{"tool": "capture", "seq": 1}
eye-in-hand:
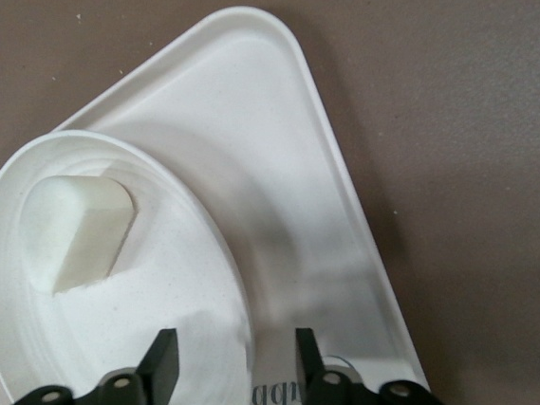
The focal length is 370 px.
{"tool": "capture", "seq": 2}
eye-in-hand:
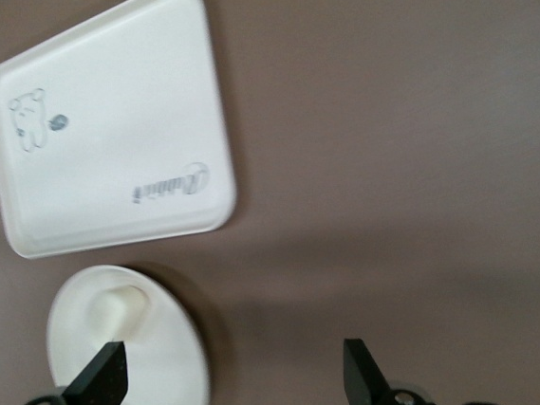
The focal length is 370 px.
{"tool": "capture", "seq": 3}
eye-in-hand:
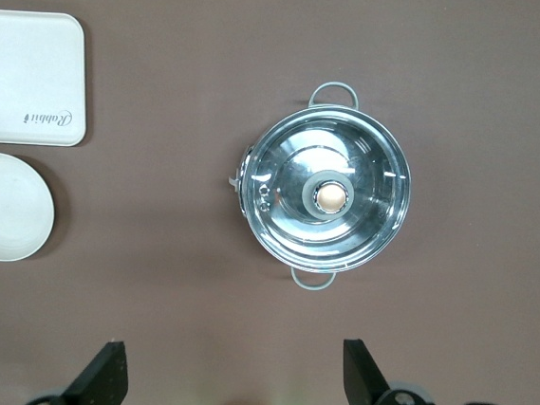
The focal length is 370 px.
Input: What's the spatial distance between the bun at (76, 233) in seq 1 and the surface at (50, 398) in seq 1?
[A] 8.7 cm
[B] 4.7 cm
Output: [A] 8.7 cm
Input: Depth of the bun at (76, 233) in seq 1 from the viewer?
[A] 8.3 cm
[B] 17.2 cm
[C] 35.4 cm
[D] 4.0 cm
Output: [B] 17.2 cm
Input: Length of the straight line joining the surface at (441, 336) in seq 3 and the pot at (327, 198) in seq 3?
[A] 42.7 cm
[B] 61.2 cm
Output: [A] 42.7 cm
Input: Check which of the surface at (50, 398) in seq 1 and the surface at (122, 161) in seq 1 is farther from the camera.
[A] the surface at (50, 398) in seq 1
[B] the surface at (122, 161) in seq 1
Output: [B] the surface at (122, 161) in seq 1
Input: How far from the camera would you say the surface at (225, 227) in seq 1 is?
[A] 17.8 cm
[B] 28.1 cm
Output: [A] 17.8 cm
